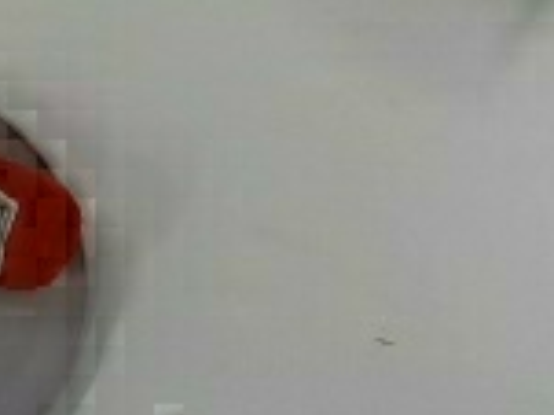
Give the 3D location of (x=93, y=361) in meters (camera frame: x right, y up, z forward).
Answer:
(-0.101, -0.085, 0.618)

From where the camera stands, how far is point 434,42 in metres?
0.645

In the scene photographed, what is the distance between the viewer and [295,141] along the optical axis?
2.090ft

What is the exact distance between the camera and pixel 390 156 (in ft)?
2.098

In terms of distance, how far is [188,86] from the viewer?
0.636 m

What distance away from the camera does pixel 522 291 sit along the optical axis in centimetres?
63.8

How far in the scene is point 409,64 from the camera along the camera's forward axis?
0.644 metres

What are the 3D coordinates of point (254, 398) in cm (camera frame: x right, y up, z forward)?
(-1.2, -10.5, 61.5)

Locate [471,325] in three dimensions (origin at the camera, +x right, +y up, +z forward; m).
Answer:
(0.109, -0.066, 0.635)

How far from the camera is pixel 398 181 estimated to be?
2.096 ft

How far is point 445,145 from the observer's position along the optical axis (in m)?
0.642

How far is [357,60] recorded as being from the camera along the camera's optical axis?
25.28 inches
